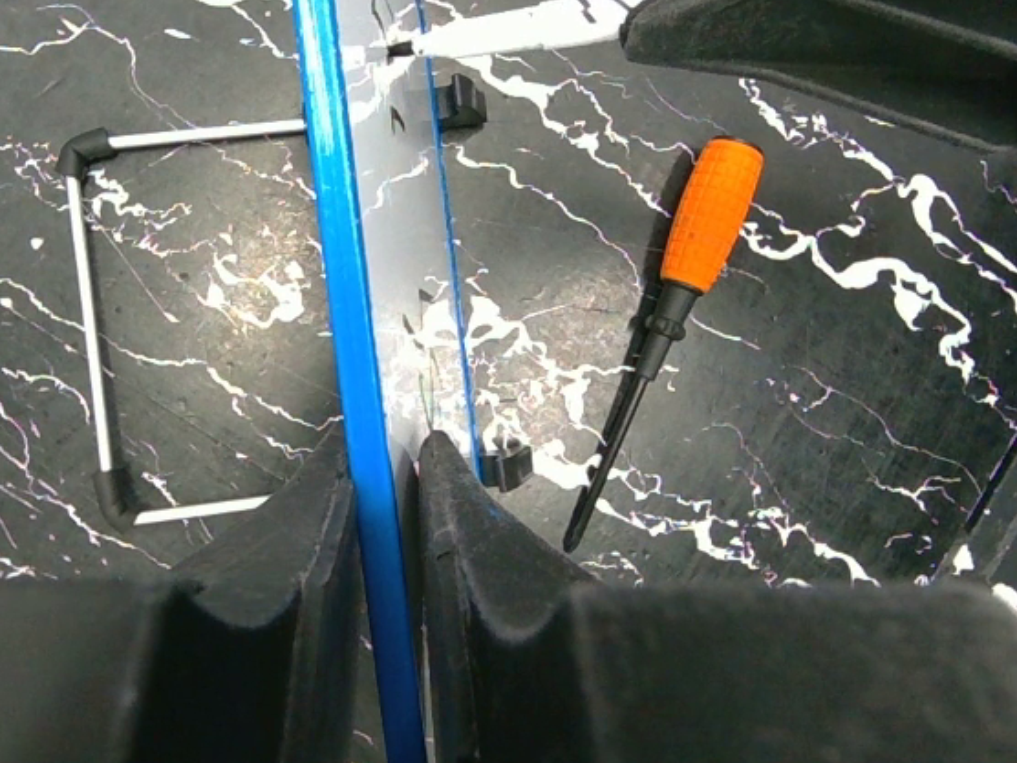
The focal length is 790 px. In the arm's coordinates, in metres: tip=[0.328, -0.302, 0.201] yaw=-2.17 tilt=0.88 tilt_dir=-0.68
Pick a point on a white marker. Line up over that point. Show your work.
White marker: pixel (575, 21)
Where the gripper would land: (390, 438)
Gap right in the picture ≈ 0.040 m
Gap up in the picture ≈ 0.085 m
Picture right, in the arm's axes = (cos(yaw), sin(yaw)) = (cos(-2.17), sin(-2.17)) = (-0.564, -0.826)
Picture up, in the arm's axes = (-sin(yaw), cos(yaw)) = (0.826, -0.564)
Move = gap right × picture right + gap up × picture up = 0.040 × (-0.564, -0.826) + 0.085 × (0.826, -0.564) = (0.048, -0.081) m
New position = tip + move = (0.328, -0.302) + (0.048, -0.081) = (0.376, -0.383) m
Distance to move = √(0.048² + (-0.081)²) = 0.094 m
Already lined up (within 0.02 m)? 0.094 ≥ 0.02, so no
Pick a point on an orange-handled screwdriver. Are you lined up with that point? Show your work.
Orange-handled screwdriver: pixel (721, 185)
Where the gripper would land: (390, 438)
Gap right in the picture ≈ 0.149 m
Gap up in the picture ≈ 0.083 m
Picture right, in the arm's axes = (cos(yaw), sin(yaw)) = (cos(-2.17), sin(-2.17)) = (-0.564, -0.826)
Picture up, in the arm's axes = (-sin(yaw), cos(yaw)) = (0.826, -0.564)
Move = gap right × picture right + gap up × picture up = 0.149 × (-0.564, -0.826) + 0.083 × (0.826, -0.564) = (-0.015, -0.170) m
New position = tip + move = (0.328, -0.302) + (-0.015, -0.170) = (0.313, -0.472) m
Distance to move = √((-0.015)² + (-0.170)²) = 0.171 m
Lined up (within 0.02 m)? 0.171 ≥ 0.02, so no
